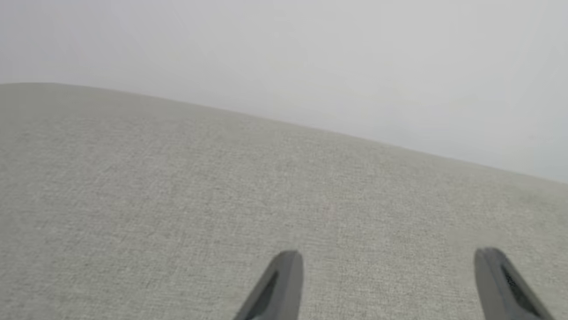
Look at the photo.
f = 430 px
Depth-wise, of the point at (x=376, y=75) and the point at (x=331, y=288), the nearer is the point at (x=331, y=288).
Depth-wise, of the point at (x=333, y=307) and the point at (x=171, y=196), the nearer is the point at (x=333, y=307).
Depth-wise, of the point at (x=328, y=217) and the point at (x=353, y=282), the nearer is the point at (x=353, y=282).
The point at (x=16, y=312) sits 24.0 centimeters from the camera.
Taking depth into account, the point at (x=328, y=217) and the point at (x=353, y=282) are 6.9 centimeters apart.
